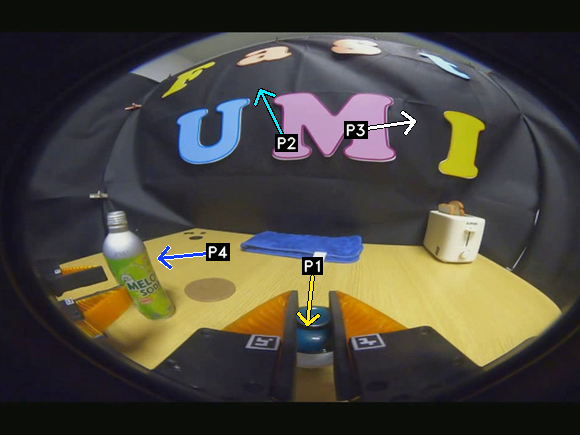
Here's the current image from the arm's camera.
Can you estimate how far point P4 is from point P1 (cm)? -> Roughly 55 cm.
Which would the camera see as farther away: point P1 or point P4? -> Point P4 is further away.
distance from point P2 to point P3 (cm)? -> Close to 52 cm.
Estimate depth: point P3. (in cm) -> It's roughly 43 cm from the lens.
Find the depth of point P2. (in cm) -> Its depth is about 52 cm.
